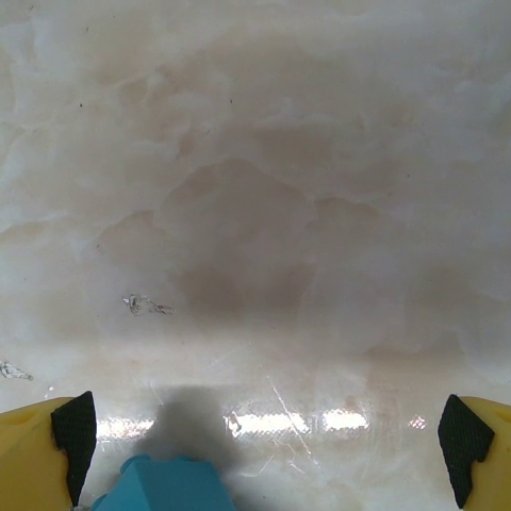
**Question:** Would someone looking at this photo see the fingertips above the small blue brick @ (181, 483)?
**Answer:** Yes

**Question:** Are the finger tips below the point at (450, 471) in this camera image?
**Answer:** No

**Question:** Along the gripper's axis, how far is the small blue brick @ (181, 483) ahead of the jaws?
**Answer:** 13 millimetres

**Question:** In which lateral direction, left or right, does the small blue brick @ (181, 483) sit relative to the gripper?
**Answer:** Left

